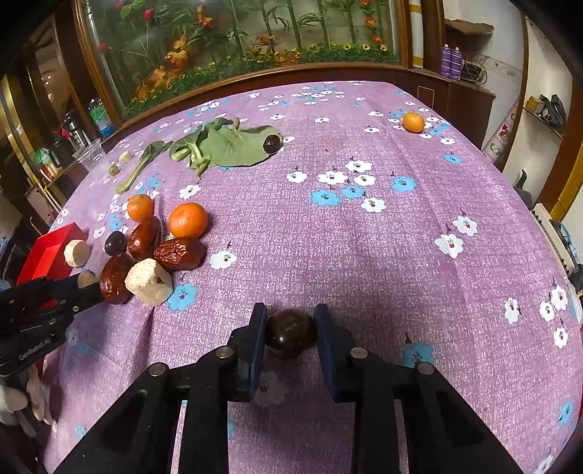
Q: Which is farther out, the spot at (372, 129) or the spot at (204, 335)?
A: The spot at (372, 129)
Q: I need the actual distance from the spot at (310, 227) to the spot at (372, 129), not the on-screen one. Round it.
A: About 0.20 m
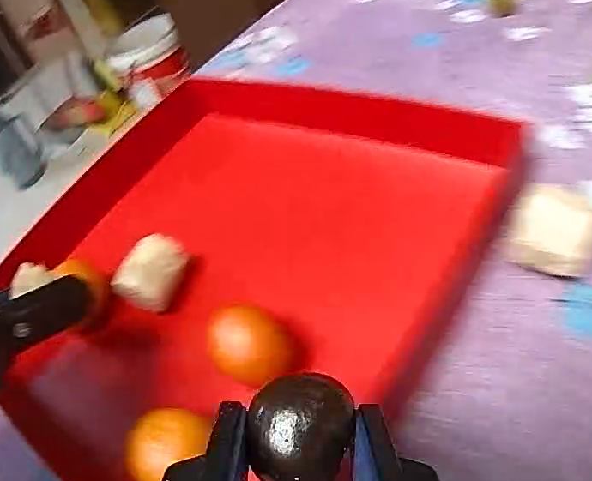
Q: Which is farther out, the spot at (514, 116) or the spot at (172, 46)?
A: The spot at (172, 46)
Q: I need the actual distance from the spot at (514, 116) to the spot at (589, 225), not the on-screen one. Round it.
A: About 0.11 m
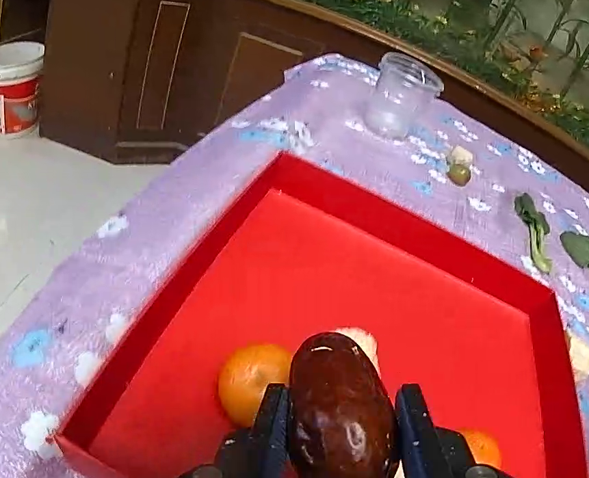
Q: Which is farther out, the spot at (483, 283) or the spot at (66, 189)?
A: The spot at (66, 189)
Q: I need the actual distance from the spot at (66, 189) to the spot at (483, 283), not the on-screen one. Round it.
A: About 1.42 m
